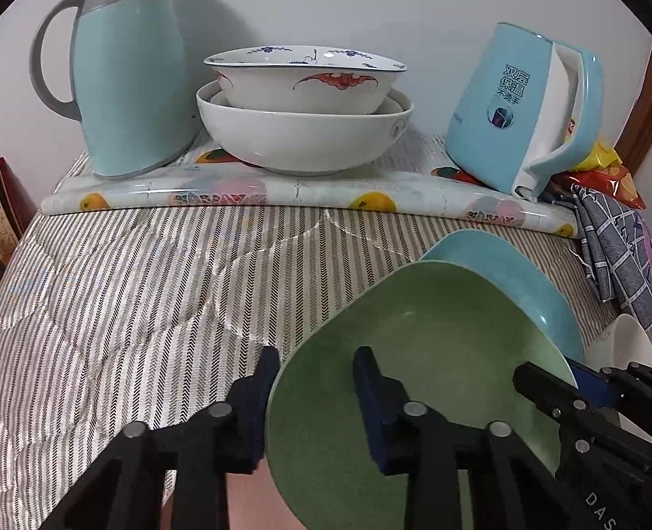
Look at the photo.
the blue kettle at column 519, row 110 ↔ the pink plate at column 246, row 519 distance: 379 millimeters
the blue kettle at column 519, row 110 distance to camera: 211 millimeters
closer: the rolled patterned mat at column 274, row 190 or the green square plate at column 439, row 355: the green square plate
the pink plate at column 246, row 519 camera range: 93 millimeters
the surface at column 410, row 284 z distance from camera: 124 millimeters
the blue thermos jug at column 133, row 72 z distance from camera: 166 millimeters
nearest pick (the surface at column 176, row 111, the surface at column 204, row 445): the surface at column 204, row 445
